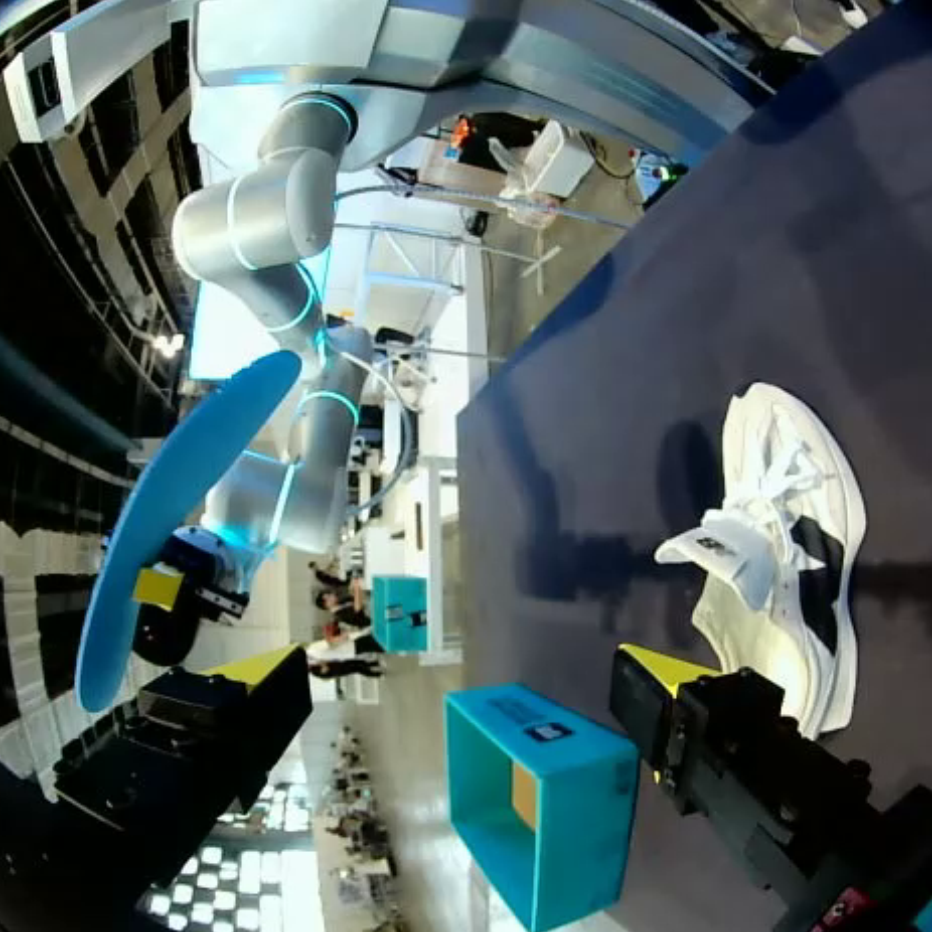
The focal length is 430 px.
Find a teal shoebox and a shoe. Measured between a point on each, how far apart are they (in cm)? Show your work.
Teal shoebox: at (397, 592), depth ≈ 156.1 cm
Shoe: at (778, 550), depth ≈ 21.1 cm
Gap across the image ≈ 56.2 cm
Depth gap = 156.1 − 21.1 = 135.0 cm
Total distance = √(gap across the image² + depth gap²) = √(56.2² + 135.0²) = 146.2 cm
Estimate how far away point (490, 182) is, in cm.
236.3
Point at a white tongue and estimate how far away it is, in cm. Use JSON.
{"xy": [723, 546], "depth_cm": 20.1}
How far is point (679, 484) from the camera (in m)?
0.41
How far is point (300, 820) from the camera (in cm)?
633.8
